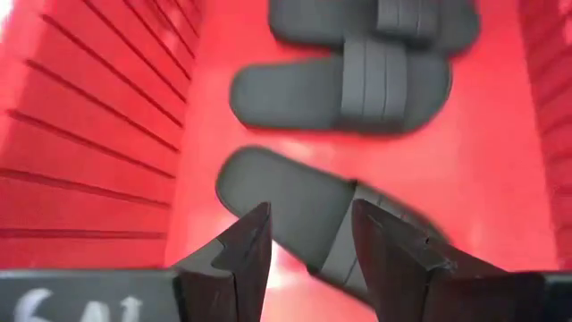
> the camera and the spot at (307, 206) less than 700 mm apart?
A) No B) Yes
B
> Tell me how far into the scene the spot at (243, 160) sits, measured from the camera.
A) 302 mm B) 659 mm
A
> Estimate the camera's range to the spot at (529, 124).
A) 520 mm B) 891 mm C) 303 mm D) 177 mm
C
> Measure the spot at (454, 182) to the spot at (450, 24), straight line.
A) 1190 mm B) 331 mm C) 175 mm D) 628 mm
C
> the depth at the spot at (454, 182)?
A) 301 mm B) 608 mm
A
